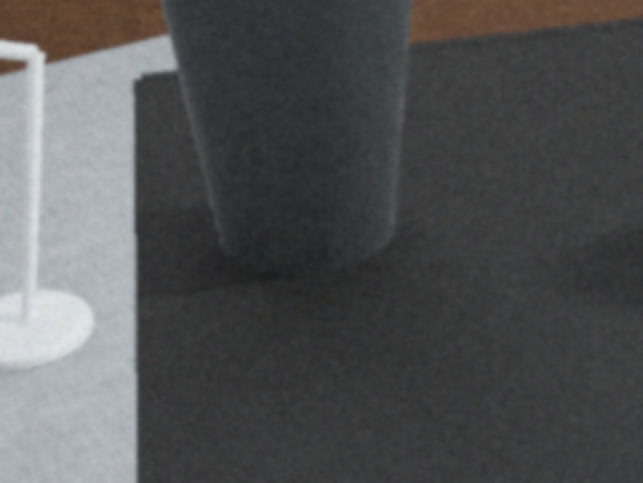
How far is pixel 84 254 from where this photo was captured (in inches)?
45.21

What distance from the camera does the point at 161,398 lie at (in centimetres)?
26.5

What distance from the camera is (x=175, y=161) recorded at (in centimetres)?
39.4

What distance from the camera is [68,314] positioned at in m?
1.006

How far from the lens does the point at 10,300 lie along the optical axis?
1037mm
